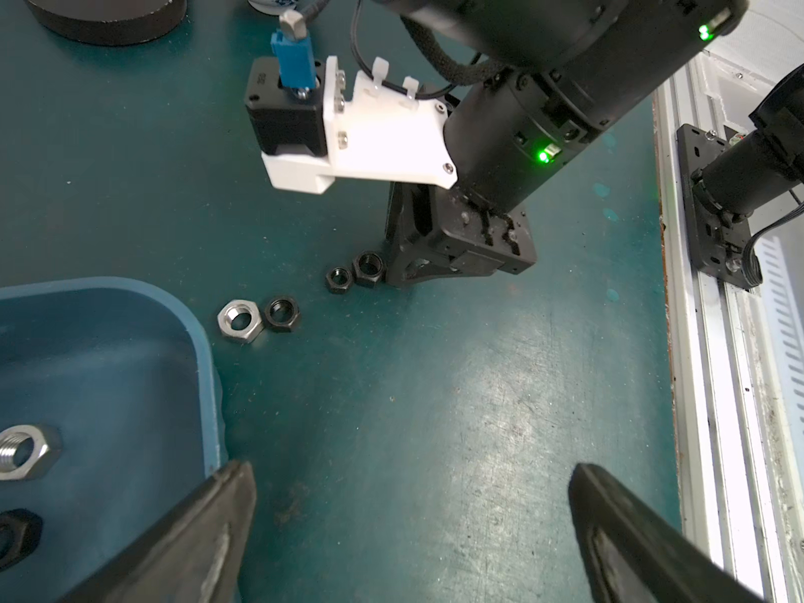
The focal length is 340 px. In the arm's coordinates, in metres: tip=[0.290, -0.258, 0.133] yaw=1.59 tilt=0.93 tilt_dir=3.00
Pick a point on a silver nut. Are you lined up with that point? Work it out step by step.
Silver nut: at (13, 466)
Where the gripper would land if lowered straight down: (369, 473)
Gap right in the picture: about -0.173 m
Gap up in the picture: about 0.003 m
Picture right, in the arm's axes = (cos(yaw), sin(yaw)) = (cos(1.59), sin(1.59)) = (-0.019, 1.000)
Picture up, in the arm's axes = (-sin(yaw), cos(yaw)) = (-1.000, -0.019)
Move = gap right * picture right + gap up * picture up = -0.173 * (-0.019, 1.000) + 0.003 * (-1.000, -0.019) = (0.000, -0.173) m
Goal = tip + move = (0.290, -0.258) + (0.000, -0.173) = (0.290, -0.431) m
Distance to move = sqrt(0.000^2 + (-0.173)^2) = 0.173 m
Lined up (within 0.02 m)? 0.173 >= 0.02, so no
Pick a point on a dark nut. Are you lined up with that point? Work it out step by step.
Dark nut: at (281, 315)
Where the gripper would land if lowered straight down: (369, 473)
Gap right in the picture: about -0.063 m
Gap up in the picture: about 0.089 m
Picture right, in the arm's axes = (cos(yaw), sin(yaw)) = (cos(1.59), sin(1.59)) = (-0.019, 1.000)
Picture up, in the arm's axes = (-sin(yaw), cos(yaw)) = (-1.000, -0.019)
Move = gap right * picture right + gap up * picture up = -0.063 * (-0.019, 1.000) + 0.089 * (-1.000, -0.019) = (-0.088, -0.065) m
Goal = tip + move = (0.290, -0.258) + (-0.088, -0.065) = (0.202, -0.323) m
Distance to move = sqrt((-0.088)^2 + (-0.065)^2) = 0.109 m
Lined up (within 0.02 m)? 0.109 >= 0.02, so no
